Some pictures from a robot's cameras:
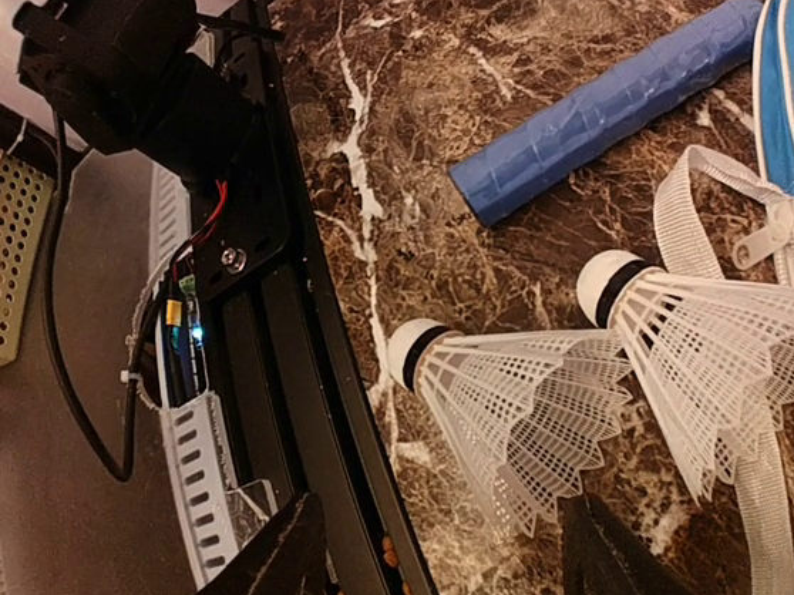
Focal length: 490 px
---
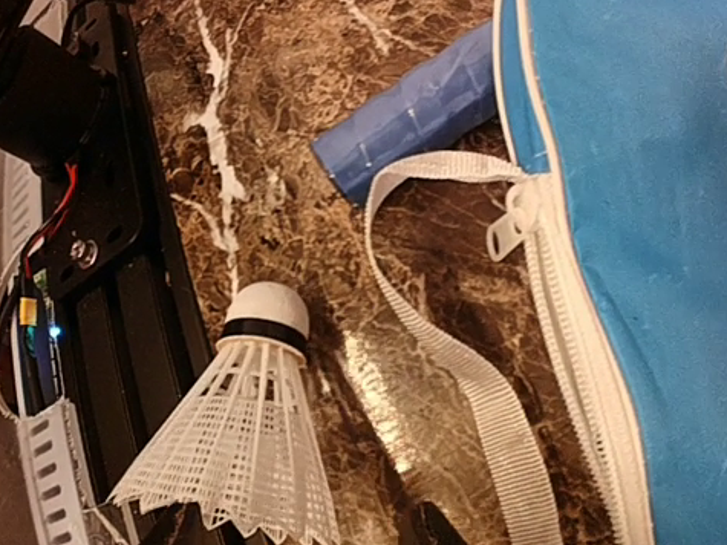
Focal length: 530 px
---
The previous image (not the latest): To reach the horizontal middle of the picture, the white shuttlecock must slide left.
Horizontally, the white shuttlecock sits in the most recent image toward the left.
